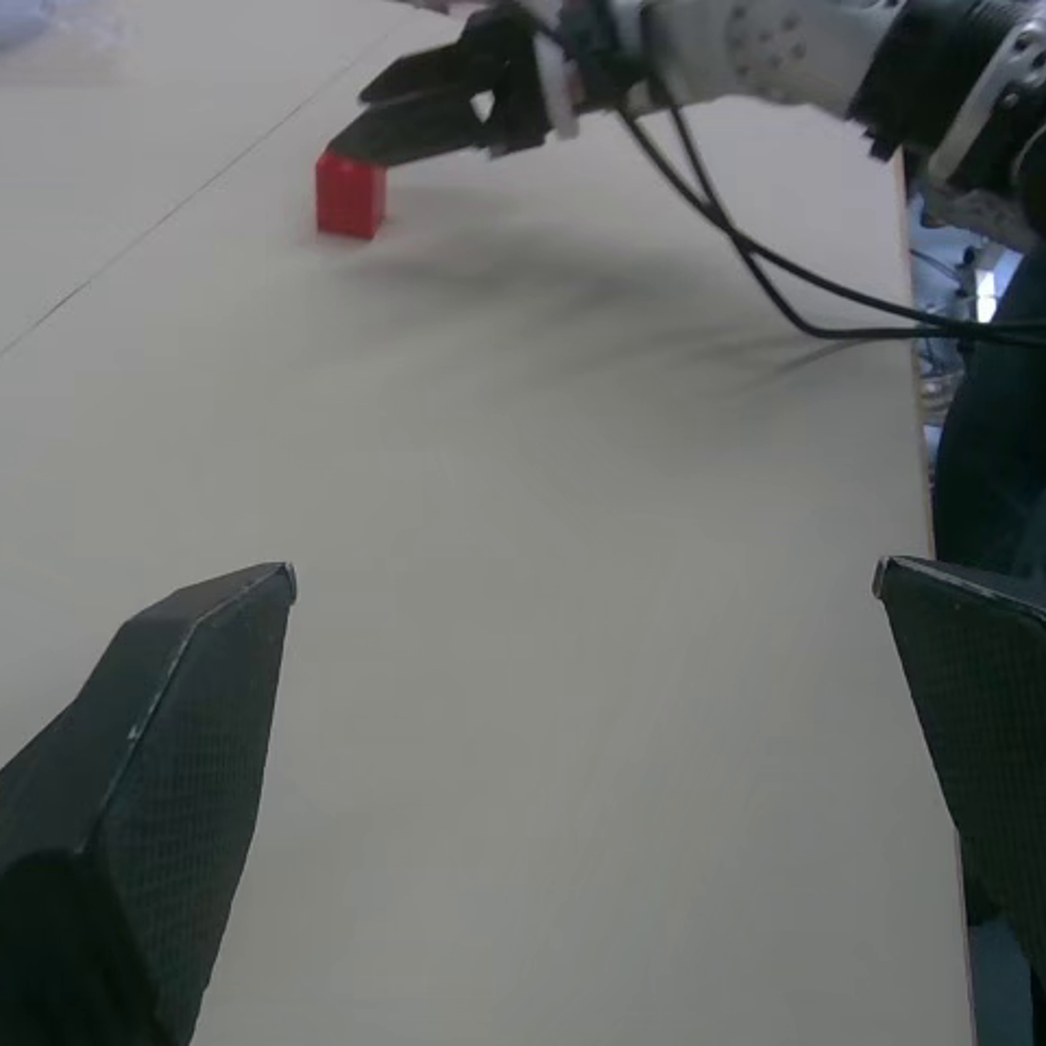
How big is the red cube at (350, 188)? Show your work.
True size ≈ 3.5 cm
Edge pixels: (350, 160), (350, 236)
Apparent size = 236 − 160 = 76 px
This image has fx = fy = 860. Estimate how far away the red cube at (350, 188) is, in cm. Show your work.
Depth = focal length × true size / apparent size = 860 × 3.5 / 76 = 39.6 cm
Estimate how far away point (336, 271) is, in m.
0.40
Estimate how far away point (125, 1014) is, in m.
0.06
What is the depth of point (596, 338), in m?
0.38
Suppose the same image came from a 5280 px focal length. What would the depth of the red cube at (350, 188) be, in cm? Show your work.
Depth = focal length × true size / apparent size = 5280 × 3.5 / 76 = 243.2 cm
